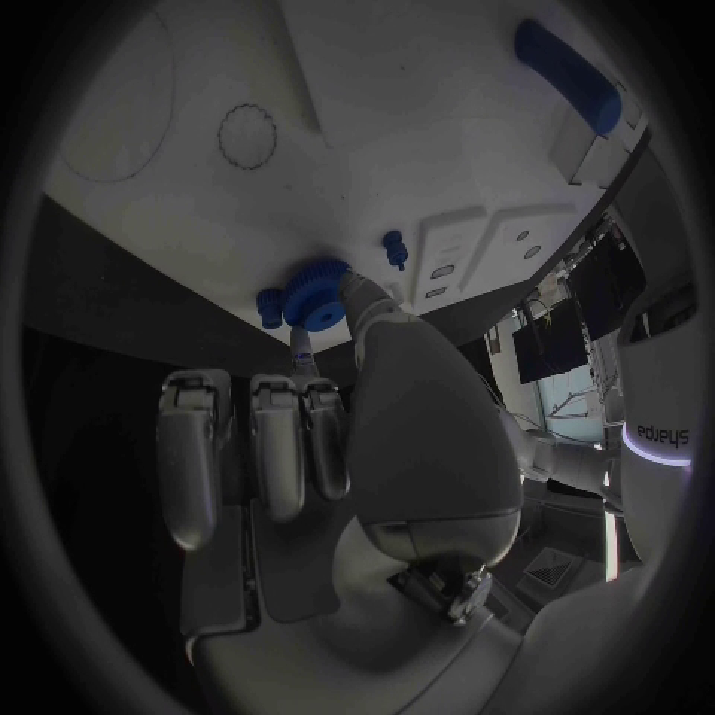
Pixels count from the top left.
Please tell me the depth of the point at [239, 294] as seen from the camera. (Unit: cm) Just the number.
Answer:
13.3
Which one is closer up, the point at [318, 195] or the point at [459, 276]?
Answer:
point at [318, 195]
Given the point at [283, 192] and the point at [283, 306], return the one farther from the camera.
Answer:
point at [283, 306]
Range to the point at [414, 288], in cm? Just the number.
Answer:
19.1
